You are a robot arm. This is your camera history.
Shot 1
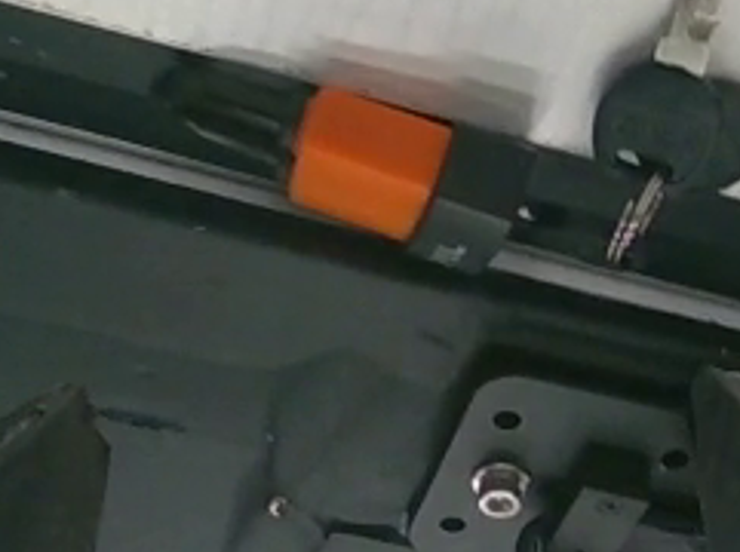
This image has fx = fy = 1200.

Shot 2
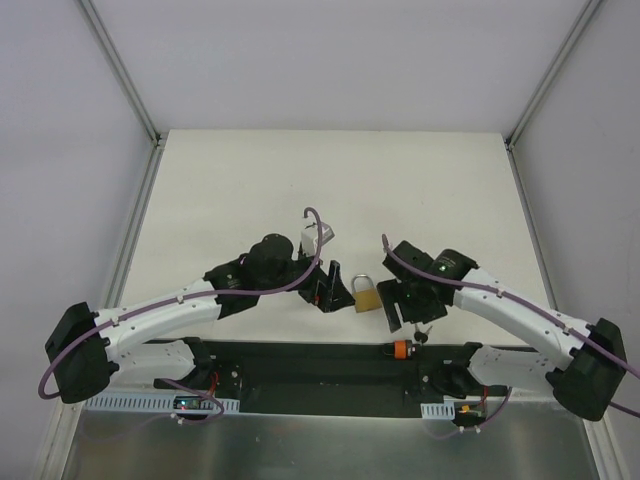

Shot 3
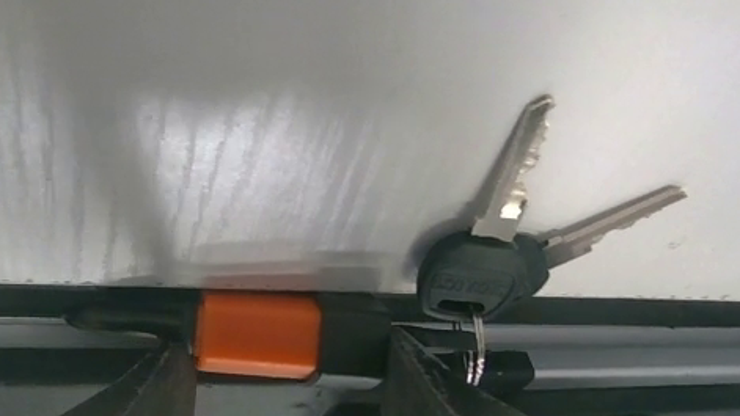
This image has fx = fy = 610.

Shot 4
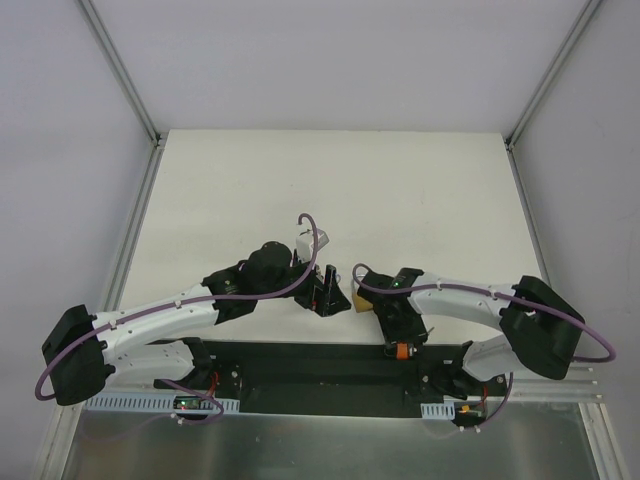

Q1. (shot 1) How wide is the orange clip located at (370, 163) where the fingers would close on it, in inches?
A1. About 1.1 inches

